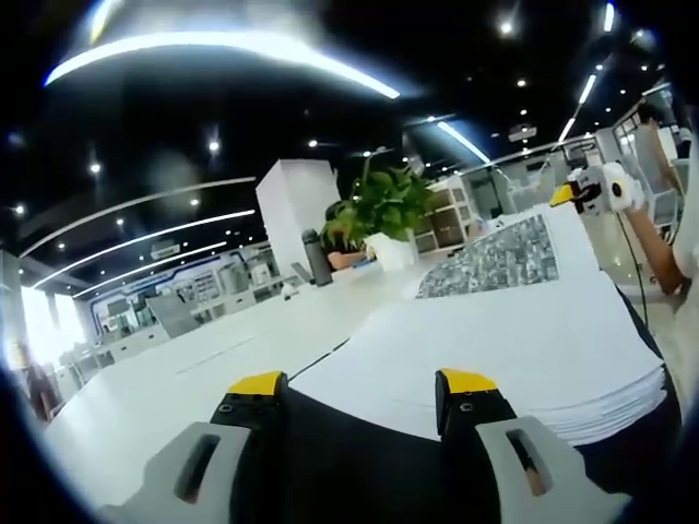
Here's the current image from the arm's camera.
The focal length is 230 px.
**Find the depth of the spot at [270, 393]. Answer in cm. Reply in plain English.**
The distance from the camera to the spot at [270, 393] is 8.4cm.

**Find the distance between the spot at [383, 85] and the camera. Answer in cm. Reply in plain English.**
The spot at [383, 85] has a depth from the camera of 203.1cm.

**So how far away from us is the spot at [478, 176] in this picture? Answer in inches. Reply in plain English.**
The spot at [478, 176] sits 189.3in from the camera.

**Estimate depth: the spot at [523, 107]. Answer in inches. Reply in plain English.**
The spot at [523, 107] appears at a camera distance of 124.4in.

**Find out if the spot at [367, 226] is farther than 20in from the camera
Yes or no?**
Yes

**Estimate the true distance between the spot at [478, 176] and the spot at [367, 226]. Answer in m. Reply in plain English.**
As the crow flies, the spot at [478, 176] to the spot at [367, 226] is 5.458m.

